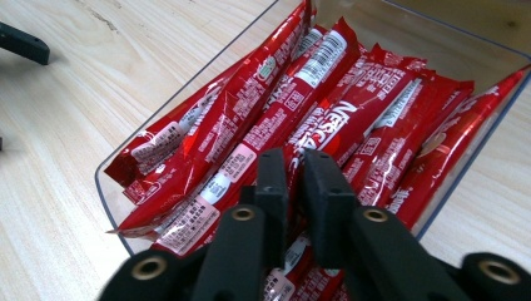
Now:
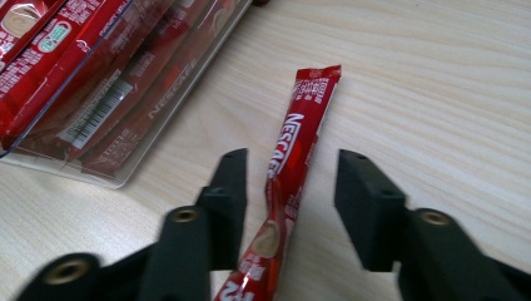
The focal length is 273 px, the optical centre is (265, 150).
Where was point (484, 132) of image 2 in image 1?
out of view
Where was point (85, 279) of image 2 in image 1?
on the gripper
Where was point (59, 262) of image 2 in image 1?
on the gripper
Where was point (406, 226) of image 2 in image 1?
on the gripper
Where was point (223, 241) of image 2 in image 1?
on the gripper
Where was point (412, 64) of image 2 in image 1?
out of view
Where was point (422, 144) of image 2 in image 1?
out of view
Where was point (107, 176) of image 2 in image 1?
out of view
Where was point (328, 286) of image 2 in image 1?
out of view
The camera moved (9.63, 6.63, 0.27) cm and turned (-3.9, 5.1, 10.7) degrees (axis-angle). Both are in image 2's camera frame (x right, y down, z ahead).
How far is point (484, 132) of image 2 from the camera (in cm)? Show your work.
Same point in image 1: out of view, so can't triangulate
Estimated depth ≈ 13.9 cm
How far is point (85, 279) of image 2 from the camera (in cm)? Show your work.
Same point in image 1: it moves with the camera, so can't triangulate
Estimated depth ≈ 5.1 cm
